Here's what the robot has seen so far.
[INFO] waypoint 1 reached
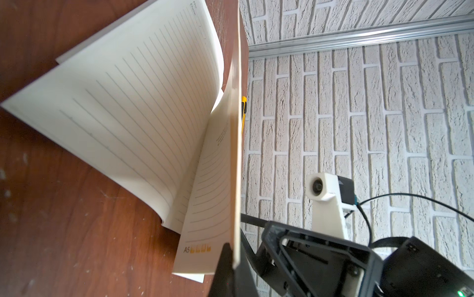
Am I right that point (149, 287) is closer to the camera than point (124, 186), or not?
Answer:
no
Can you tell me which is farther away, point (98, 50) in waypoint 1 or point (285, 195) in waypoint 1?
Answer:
point (285, 195) in waypoint 1
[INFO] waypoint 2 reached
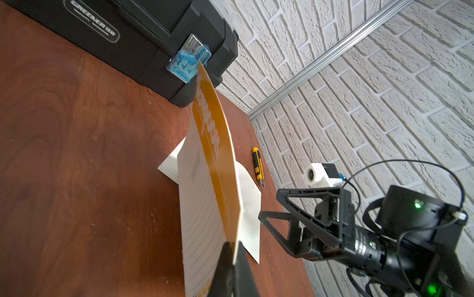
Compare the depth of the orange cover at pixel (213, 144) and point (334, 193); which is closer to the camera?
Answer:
the orange cover at pixel (213, 144)
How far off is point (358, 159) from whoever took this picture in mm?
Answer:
~550 millimetres
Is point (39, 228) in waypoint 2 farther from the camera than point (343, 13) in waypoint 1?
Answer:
no
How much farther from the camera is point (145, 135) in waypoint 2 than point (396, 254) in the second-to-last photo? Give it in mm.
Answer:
98 millimetres
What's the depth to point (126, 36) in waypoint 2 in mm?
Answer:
~247 millimetres
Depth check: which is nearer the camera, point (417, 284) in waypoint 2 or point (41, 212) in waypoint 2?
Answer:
point (41, 212) in waypoint 2
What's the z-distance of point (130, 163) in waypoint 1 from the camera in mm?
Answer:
~128 millimetres
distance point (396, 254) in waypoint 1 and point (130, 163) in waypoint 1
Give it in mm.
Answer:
~277 millimetres
